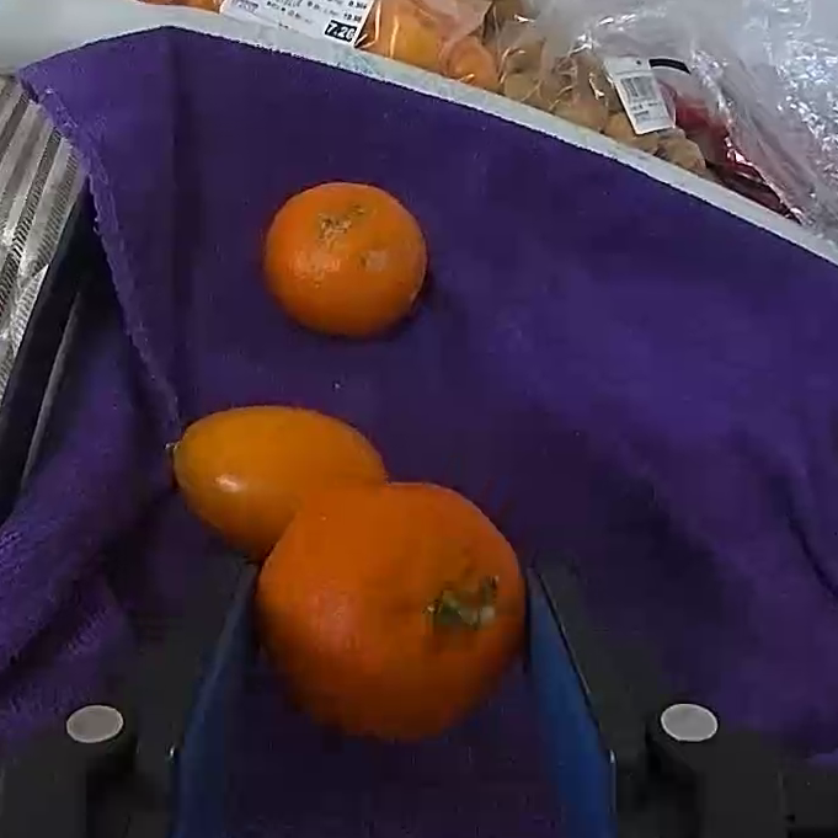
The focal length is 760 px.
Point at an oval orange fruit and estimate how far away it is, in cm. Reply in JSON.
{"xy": [267, 469], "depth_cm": 13.6}
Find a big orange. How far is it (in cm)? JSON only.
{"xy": [390, 610], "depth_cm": 10.1}
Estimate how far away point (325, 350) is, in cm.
19.0
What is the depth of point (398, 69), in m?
0.247
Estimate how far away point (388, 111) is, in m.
0.225
